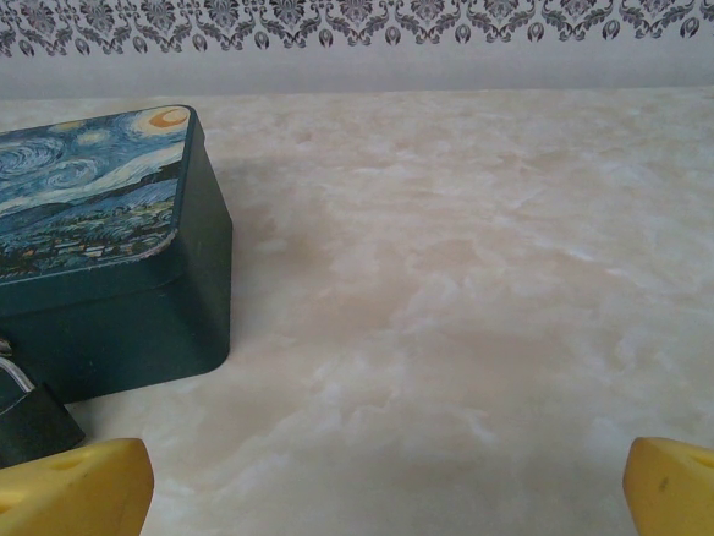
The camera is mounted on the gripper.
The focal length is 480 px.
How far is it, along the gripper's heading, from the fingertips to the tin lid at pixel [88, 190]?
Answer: Roughly 13.1 cm.
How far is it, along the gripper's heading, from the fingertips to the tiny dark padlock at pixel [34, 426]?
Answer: Roughly 7.4 cm.
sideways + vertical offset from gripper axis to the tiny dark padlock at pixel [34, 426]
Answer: The gripper should go 13.7 cm to the left and 5.9 cm down.
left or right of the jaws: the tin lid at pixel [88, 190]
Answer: Left, no doubt.
